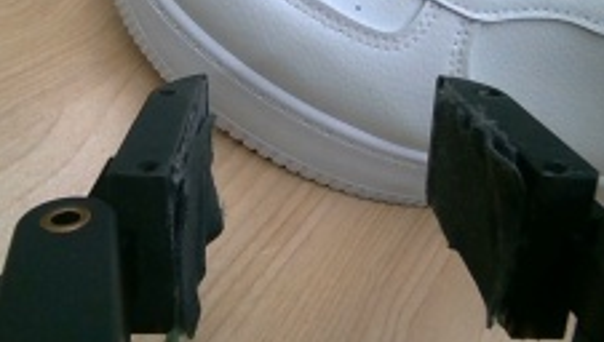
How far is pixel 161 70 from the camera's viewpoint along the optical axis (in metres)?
0.175

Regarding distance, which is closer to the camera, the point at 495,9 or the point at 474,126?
the point at 474,126

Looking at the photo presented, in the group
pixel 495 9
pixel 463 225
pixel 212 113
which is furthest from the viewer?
pixel 212 113

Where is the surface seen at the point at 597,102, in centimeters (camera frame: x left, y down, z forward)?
(-8.4, -2.0, 17.1)

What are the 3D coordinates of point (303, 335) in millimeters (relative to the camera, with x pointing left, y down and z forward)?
(0, 46, 171)

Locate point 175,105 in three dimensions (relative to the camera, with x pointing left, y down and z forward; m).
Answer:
(0.021, -0.011, 0.093)

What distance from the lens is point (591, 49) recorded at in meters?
0.162

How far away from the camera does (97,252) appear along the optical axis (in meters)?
0.066

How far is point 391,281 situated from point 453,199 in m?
0.091

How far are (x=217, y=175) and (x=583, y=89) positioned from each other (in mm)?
110

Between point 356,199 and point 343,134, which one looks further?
point 356,199

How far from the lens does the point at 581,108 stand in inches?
6.76

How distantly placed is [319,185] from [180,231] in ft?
0.381

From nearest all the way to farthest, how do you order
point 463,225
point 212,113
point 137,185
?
point 137,185
point 463,225
point 212,113

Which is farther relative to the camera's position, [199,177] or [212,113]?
[212,113]

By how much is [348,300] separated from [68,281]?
0.129 metres

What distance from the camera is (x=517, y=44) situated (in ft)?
0.530

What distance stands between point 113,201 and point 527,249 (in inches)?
2.18

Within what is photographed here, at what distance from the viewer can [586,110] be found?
17.2 cm

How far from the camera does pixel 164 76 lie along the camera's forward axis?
17.6cm

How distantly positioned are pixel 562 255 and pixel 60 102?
0.470 ft

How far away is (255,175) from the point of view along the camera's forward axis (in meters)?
0.186

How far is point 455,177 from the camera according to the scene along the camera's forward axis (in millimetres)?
102
